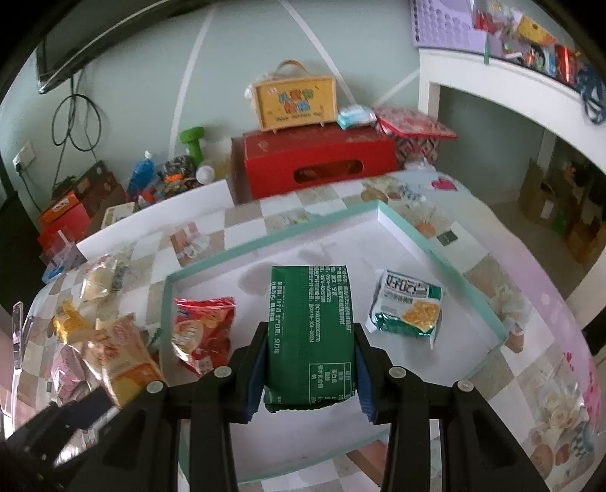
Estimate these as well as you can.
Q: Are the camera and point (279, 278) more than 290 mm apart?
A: no
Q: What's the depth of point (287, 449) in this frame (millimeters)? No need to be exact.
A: ~143 mm
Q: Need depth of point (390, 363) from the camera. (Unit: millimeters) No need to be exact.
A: ~84 mm
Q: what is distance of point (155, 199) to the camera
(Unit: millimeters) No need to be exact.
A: ~470 mm
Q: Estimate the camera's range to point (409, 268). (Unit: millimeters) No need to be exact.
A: ~247 mm
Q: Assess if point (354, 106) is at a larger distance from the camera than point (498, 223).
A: yes
